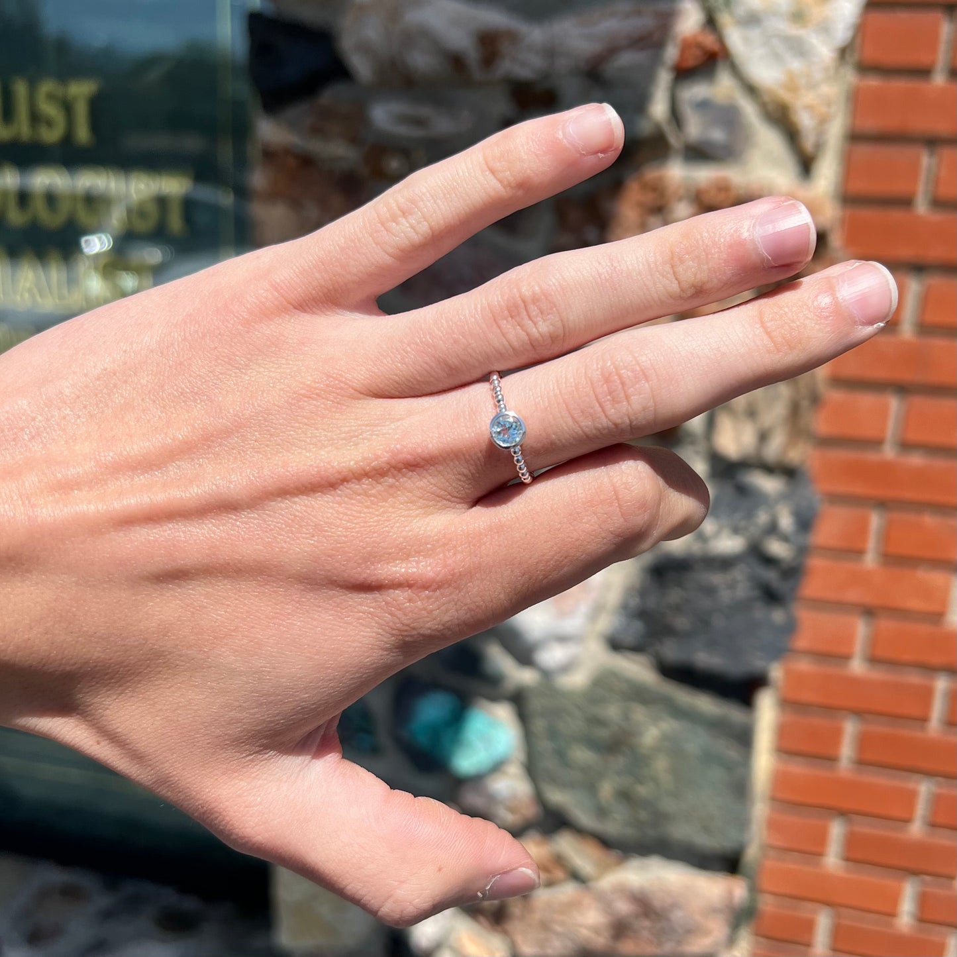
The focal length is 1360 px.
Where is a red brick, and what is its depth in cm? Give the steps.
Location: (844, 791)
Opposite edges: (773, 781), (915, 804)
Size in pixels = sqrt((915 - 773)^2 + (804 - 781)^2) = 144 px
Physical size: about 18.2 cm
Depth = focal length * physical size / size in pixels = 1360 * 18.2 / 144 = 171.9 cm
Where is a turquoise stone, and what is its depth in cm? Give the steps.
Location: (457, 734)
Opposite edges: (410, 710), (507, 758)
Size in pixels = sqrt((507 - 410)^2 + (758 - 710)^2) = 108 px
Physical size: about 14.6 cm
Depth = focal length * physical size / size in pixels = 1360 * 14.6 / 108 = 183.9 cm
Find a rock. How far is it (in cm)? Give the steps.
Location: (642, 763)
Opposite edges: (524, 712), (748, 810)
Size in pixels = sqrt((748 - 524)^2 + (810 - 712)^2) = 244 px
Physical size: about 31.4 cm
Depth = focal length * physical size / size in pixels = 1360 * 31.4 / 244 = 175.0 cm
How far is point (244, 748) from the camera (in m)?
1.17
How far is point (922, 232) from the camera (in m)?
1.56
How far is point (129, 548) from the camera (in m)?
1.15
